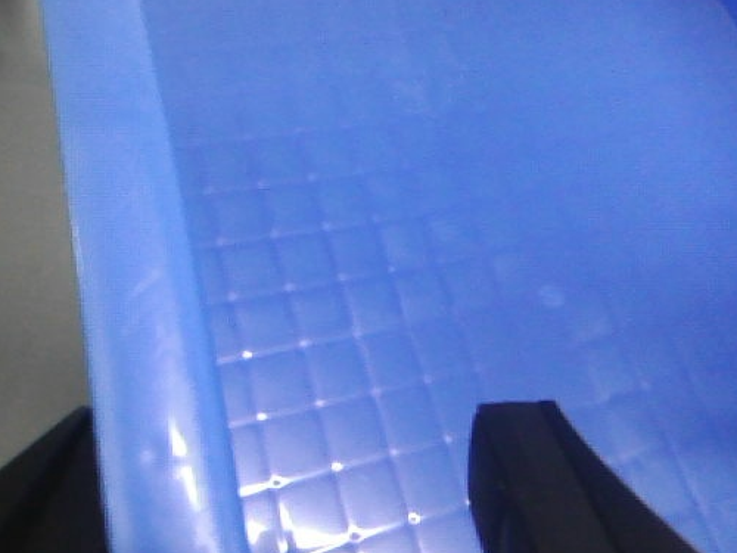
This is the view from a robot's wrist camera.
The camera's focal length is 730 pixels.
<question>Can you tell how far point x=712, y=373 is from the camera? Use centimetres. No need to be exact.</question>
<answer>about 29 centimetres</answer>
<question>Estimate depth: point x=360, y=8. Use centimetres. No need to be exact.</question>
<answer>about 31 centimetres</answer>
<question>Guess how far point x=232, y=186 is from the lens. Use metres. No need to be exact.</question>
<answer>about 0.29 metres</answer>
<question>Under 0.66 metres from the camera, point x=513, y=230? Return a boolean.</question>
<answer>true</answer>
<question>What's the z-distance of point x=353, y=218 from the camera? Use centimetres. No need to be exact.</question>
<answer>about 28 centimetres</answer>
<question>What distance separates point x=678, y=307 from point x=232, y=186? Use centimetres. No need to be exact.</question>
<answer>about 18 centimetres</answer>
